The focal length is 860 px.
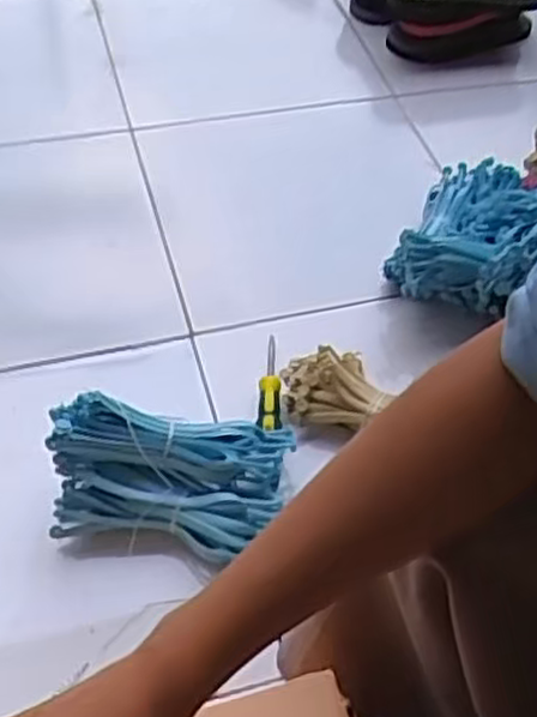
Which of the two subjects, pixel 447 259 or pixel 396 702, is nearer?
pixel 396 702

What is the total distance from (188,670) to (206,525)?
1.267 feet

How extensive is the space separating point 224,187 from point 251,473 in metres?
0.680

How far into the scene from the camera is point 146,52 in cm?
136.0

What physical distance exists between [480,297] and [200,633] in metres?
0.614

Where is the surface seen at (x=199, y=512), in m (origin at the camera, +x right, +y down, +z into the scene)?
(-0.061, 0.137, 0.762)

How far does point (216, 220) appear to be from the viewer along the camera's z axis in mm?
1410

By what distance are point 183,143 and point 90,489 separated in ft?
1.989

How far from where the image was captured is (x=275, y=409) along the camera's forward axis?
878mm

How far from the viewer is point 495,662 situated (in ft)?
1.362

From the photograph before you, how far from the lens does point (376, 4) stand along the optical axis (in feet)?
4.459

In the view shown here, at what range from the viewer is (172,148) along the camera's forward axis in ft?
3.960

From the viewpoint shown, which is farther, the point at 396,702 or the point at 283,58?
the point at 283,58

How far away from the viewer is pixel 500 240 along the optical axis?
0.913 metres

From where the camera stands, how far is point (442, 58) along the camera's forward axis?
50.94 inches

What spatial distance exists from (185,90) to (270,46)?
6.30 inches

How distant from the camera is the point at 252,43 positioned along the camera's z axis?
1.430m

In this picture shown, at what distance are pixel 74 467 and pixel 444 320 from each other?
0.451 meters

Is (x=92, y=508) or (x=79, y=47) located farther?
(x=79, y=47)

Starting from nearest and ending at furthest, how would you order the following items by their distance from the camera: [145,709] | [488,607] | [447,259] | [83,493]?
1. [145,709]
2. [488,607]
3. [83,493]
4. [447,259]

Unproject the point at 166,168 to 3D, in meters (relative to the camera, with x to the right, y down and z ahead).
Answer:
(-0.146, -0.272, 1.249)

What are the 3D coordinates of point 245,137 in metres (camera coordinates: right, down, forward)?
(-0.033, -0.320, 1.254)

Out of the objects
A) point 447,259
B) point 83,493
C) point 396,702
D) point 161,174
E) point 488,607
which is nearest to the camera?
point 488,607
